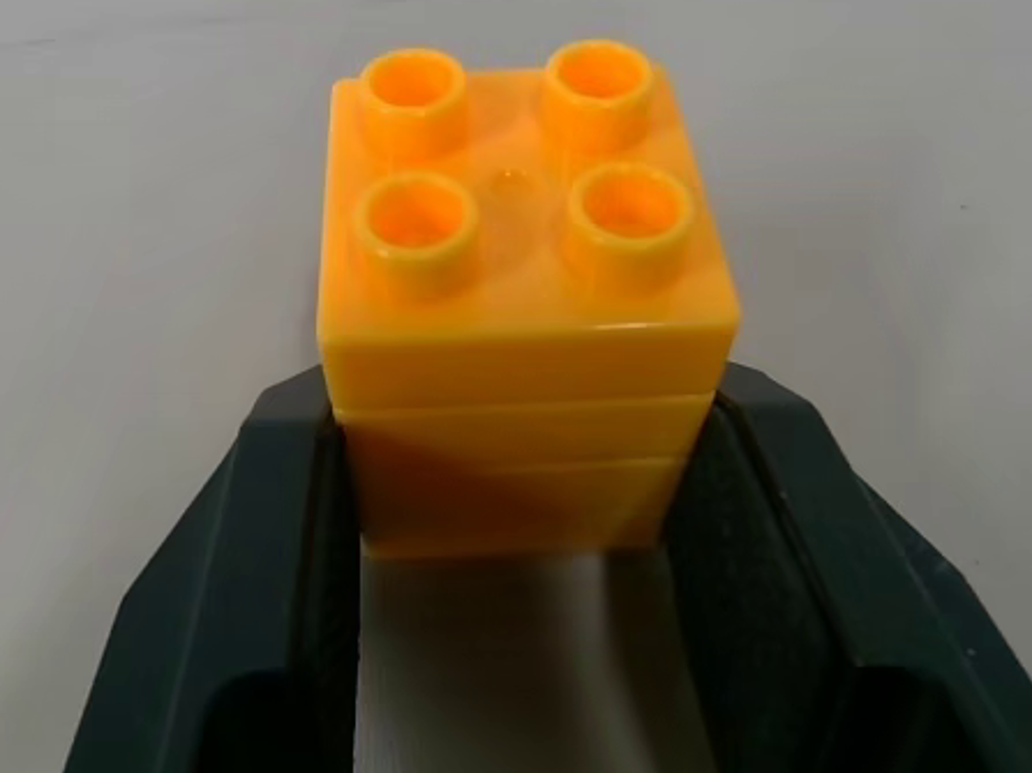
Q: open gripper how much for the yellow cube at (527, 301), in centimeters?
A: 3.2 cm
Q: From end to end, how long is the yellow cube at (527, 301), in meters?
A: 0.046 m
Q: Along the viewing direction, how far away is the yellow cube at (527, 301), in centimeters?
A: 6.9 cm
